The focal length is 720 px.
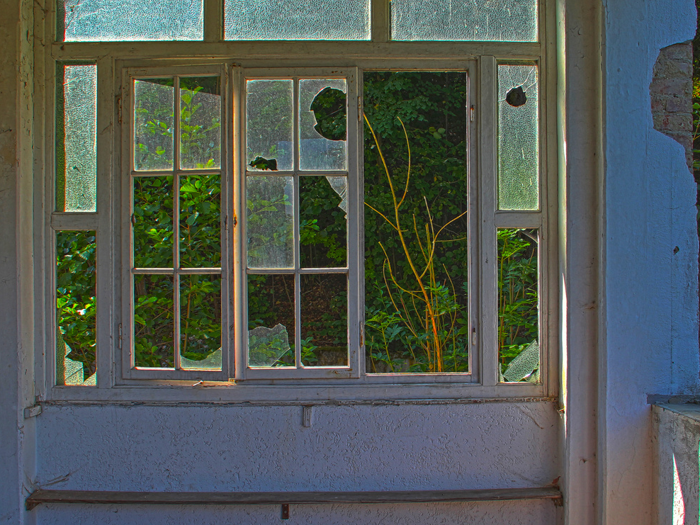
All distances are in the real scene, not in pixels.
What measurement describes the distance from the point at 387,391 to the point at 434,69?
1.49 metres

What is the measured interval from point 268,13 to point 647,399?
236 centimetres

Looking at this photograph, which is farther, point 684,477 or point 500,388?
point 500,388

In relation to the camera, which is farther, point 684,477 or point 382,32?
point 382,32

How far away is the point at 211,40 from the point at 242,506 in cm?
209

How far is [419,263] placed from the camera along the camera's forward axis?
3517 millimetres

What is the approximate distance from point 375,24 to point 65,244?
177 centimetres

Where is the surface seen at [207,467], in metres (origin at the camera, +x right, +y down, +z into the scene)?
(-0.63, 0.91, 3.23)

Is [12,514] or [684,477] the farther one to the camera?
[12,514]

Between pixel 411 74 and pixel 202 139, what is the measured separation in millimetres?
1757

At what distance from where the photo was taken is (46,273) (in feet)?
10.9

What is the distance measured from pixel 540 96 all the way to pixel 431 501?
1.86 metres

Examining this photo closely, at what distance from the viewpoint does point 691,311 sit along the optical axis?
290 centimetres

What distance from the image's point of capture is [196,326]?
335 cm

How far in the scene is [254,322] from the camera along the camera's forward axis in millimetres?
3290

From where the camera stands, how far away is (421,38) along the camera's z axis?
325 centimetres

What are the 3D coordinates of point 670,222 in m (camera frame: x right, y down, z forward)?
(1.33, -0.17, 2.91)

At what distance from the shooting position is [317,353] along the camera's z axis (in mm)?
3301

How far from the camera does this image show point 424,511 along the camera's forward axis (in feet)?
10.3

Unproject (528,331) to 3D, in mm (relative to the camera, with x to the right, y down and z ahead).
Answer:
(832, 322, 3281)

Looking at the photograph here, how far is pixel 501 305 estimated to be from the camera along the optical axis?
10.8 ft
